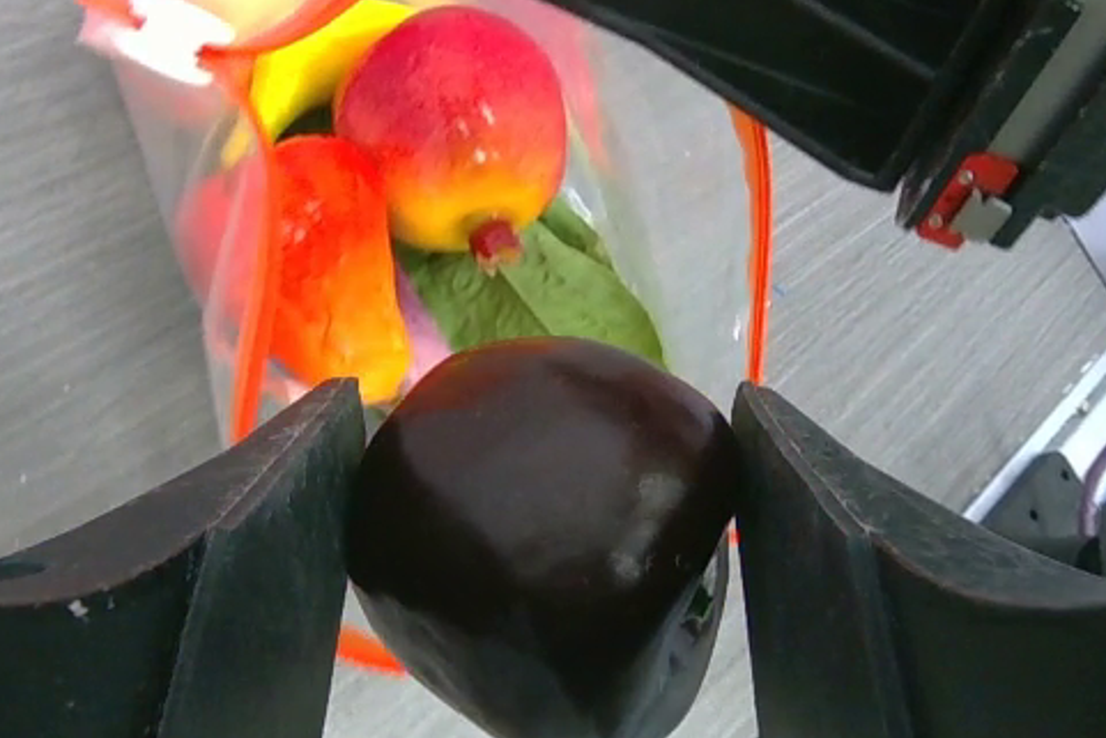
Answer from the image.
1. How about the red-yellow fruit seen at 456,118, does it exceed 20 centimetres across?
no
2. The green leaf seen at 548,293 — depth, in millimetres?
About 287 millimetres.
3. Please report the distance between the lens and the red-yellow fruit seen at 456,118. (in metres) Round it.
That's 0.26 metres.
